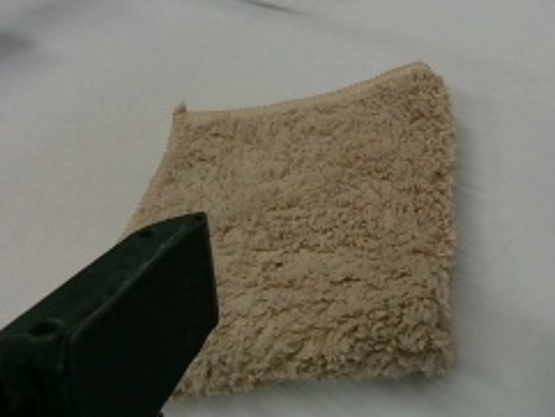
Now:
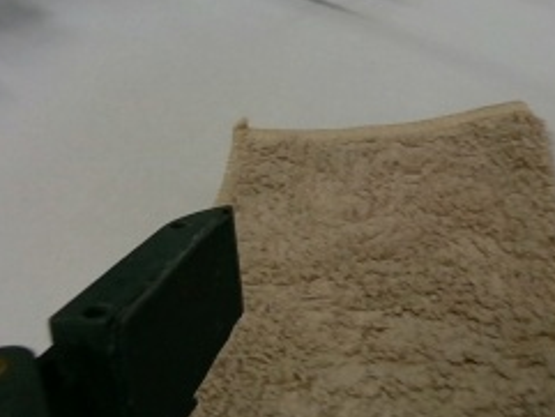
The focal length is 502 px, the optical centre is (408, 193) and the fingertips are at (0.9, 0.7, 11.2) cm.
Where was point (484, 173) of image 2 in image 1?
[386, 127]
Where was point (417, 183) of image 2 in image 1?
[329, 142]
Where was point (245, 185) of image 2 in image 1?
[180, 160]
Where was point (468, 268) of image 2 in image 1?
[364, 207]
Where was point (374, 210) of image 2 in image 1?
[289, 169]
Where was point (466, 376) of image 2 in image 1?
[342, 292]
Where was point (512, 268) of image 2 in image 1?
[401, 203]
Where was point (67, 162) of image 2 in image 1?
[40, 164]
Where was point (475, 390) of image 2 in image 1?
[347, 301]
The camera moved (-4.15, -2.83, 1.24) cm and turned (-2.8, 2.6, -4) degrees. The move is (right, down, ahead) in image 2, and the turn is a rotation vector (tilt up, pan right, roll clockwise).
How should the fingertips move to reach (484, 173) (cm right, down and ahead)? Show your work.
In image 1: (386, 127)
Lens distortion: small
With the camera's turn undone = (386, 127) rotated by (2.8, -2.6, 4) degrees = (368, 99)
Parallax in x = 368 - 484 = -116 px
Pixels from centre = 368 - 408 = -40 px
Depth = (focal length * move right - pixels from centre * move ahead) / parallax = (502 * (-4.15) - (-40) * 1.24) / (-116) = (-2083.3 - (-49.6)) / (-116) = -2033.7 / (-116) = 17.5 cm
Right of the camera = (x - centre x) * depth / focal length = (484 - 408) * 17.5 / 502 = 2.6 cm
Down from the camera = (y - centre y) * depth / focal length = (173 - 193) * 17.5 / 502 = -0.7 cm
Offset = (right, down, depth) - fingertips = (2.6, -0.7, 17.5) - (0.9, 0.7, 11.2) = (1.7, -1.4, 6.3) cm
Is that point where the fingertips would close? no
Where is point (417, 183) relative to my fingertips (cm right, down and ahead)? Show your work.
In image 1: (329, 142)
Lens distortion: small
With the camera's turn undone = (329, 142) rotated by (2.8, -2.6, 4) degrees = (310, 110)
Parallax in x = 310 - 417 = -107 px
Pixels from centre = 310 - 408 = -98 px
Depth = (focal length * move right - pixels from centre * move ahead) / parallax = (502 * (-4.15) - (-98) * 1.24) / (-107) = (-2083.3 - (-121.52)) / (-107) = -1961.78 / (-107) = 18.3 cm
Right of the camera = (x - centre x) * depth / focal length = (417 - 408) * 18.3 / 502 = 0.3 cm
Down from the camera = (y - centre y) * depth / focal length = (183 - 193) * 18.3 / 502 = -0.4 cm
Offset = (right, down, depth) - fingertips = (0.3, -0.4, 18.3) - (0.9, 0.7, 11.2) = (-0.6, -1.1, 7.1) cm
Is that point where the fingertips would close? no
